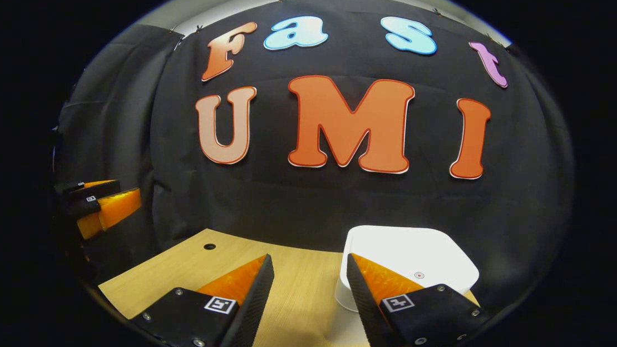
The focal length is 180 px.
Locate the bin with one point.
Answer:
(439, 257)

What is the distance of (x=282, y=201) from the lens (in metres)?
0.604

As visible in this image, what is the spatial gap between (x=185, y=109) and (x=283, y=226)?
71.9 centimetres

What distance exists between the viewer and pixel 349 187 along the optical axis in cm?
52.7

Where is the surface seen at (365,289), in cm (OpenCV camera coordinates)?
(3.5, 7.9, 8.3)

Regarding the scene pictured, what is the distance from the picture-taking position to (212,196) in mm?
700

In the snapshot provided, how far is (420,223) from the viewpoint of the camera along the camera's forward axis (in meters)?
0.500

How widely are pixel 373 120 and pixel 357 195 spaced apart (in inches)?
10.10

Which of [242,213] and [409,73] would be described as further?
[242,213]

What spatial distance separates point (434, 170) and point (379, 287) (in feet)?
1.656

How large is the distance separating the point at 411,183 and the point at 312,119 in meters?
0.367

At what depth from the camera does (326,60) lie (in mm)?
432

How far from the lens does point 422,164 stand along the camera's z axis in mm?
451

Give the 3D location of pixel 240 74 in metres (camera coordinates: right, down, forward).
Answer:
(-0.238, -0.399, 0.507)

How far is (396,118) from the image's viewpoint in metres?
0.431

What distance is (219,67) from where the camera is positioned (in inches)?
20.39

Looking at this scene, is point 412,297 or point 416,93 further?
point 416,93

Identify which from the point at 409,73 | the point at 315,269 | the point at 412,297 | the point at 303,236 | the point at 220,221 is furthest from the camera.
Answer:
the point at 220,221
